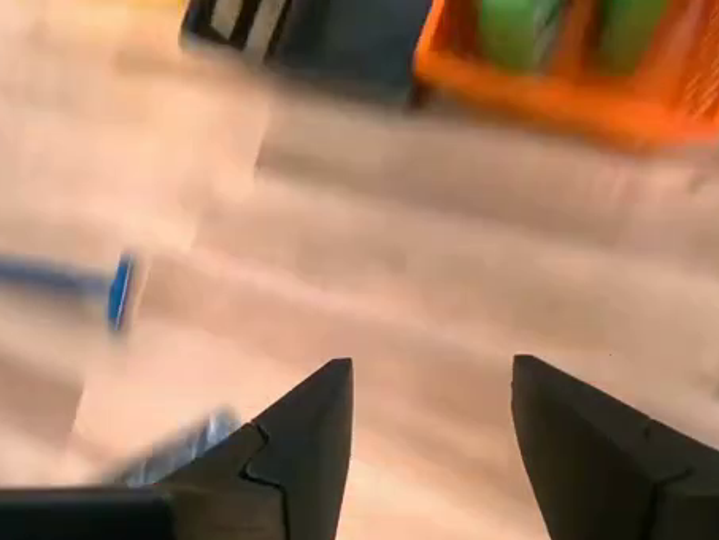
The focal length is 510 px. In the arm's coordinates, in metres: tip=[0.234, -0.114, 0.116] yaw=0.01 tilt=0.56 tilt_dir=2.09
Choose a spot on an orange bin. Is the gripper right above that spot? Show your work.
Orange bin: pixel (689, 77)
Where the gripper would land: (498, 360)
Offset right in the picture ≈ 0.083 m
Offset up in the picture ≈ 0.120 m
Picture right, in the arm's axes = (cos(yaw), sin(yaw)) = (cos(0.01), sin(0.01)) = (1.000, 0.010)
Picture up, in the arm's axes = (-sin(yaw), cos(yaw)) = (-0.010, 1.000)
Move = offset right · picture right + offset up · picture up = 0.083 · (1.000, 0.010) + 0.120 · (-0.010, 1.000) = (0.082, 0.121) m
Goal = tip + move = (0.234, -0.114) + (0.082, 0.121) = (0.316, 0.007) m
Distance to move = √(0.082² + 0.121²) = 0.146 m
Lined up (within 0.02 m)? 0.146 ≥ 0.02, so no
